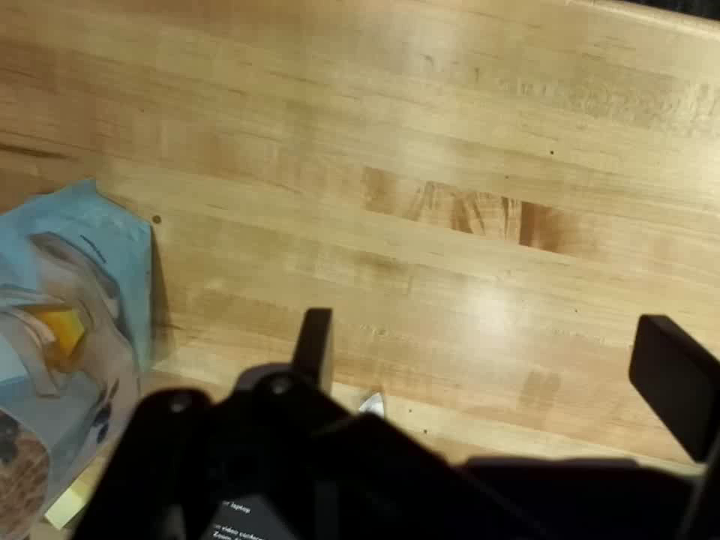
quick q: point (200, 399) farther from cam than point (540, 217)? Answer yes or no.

No

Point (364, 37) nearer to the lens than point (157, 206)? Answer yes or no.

Yes

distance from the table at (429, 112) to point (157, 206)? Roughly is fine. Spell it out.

Seventeen centimetres

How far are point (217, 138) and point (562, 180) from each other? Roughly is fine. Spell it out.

Nineteen centimetres

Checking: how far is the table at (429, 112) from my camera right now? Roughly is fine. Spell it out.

Twenty-nine centimetres

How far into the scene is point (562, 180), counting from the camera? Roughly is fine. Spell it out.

Twenty-nine centimetres

